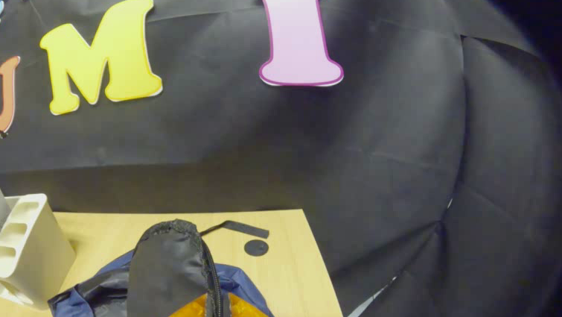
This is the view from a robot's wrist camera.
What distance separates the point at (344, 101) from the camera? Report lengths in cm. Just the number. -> 53.2
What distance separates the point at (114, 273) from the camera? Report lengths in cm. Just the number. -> 32.1
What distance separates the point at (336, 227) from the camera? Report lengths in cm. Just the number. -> 67.7
